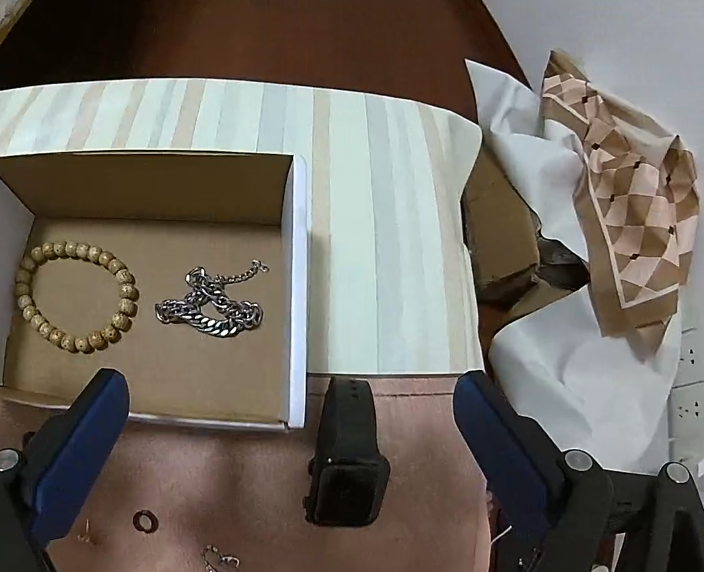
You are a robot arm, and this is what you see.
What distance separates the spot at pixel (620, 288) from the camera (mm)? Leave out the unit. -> 518
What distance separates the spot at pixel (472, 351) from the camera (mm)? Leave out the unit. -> 246
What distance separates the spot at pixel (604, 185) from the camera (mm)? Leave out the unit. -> 605
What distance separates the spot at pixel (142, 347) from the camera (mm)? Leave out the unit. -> 201
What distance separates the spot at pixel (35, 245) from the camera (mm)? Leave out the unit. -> 198
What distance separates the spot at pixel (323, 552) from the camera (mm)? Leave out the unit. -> 189
